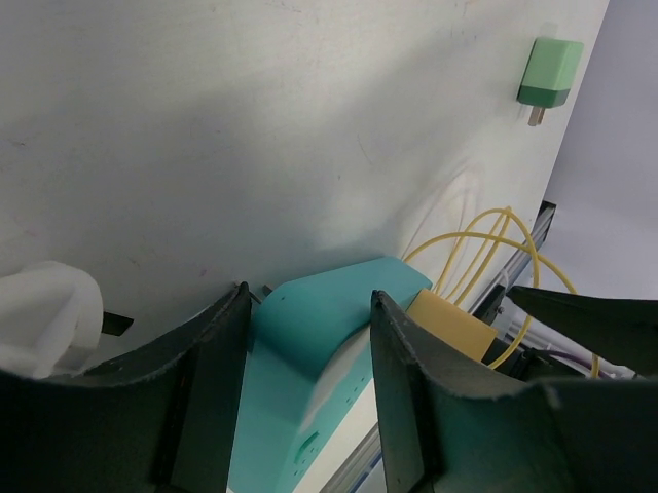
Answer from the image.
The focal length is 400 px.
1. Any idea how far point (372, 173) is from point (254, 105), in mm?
Straight line: 83 mm.
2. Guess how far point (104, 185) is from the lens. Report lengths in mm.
Somewhere near 104 mm.
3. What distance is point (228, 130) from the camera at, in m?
Roughly 0.125 m.
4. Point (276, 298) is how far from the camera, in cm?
The depth is 14.4 cm.
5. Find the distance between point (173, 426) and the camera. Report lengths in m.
0.072 m from the camera.
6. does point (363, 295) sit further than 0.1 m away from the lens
Yes
